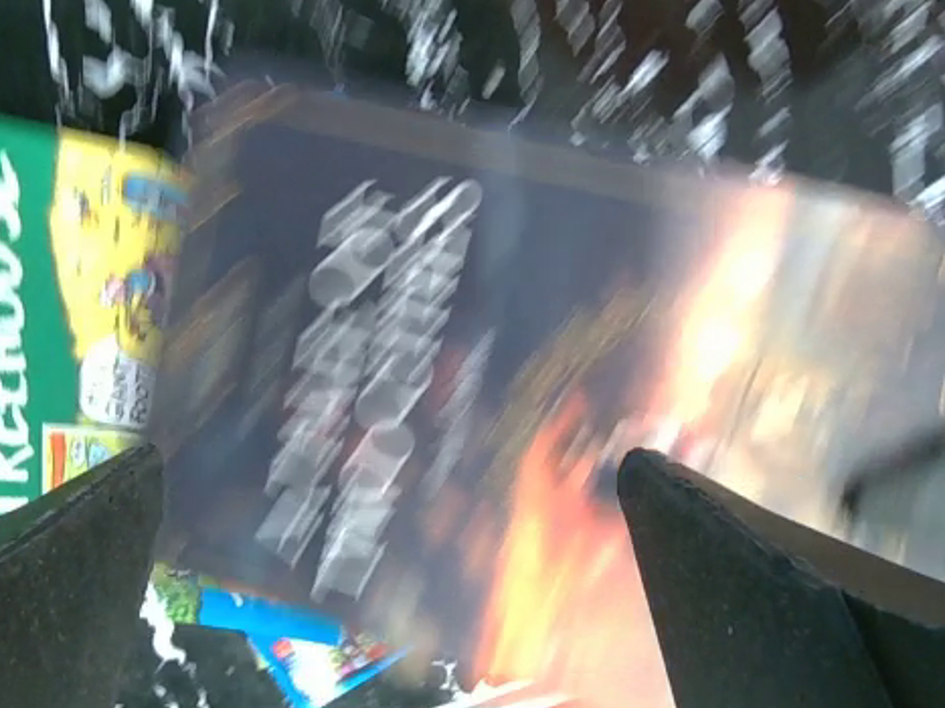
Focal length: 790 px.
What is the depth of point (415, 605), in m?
0.213
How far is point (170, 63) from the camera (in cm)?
30.8
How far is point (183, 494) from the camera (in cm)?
21.9
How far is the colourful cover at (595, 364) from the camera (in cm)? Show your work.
Actual size ≈ 13.5 cm
Endpoints: (537, 676), (632, 167)
Size in pixels = √((632 - 537)² + (676 - 167)²) = 518 px
Distance = focal length · actual size / size in pixels = 790 · 13.5 / 518 = 20.6 cm
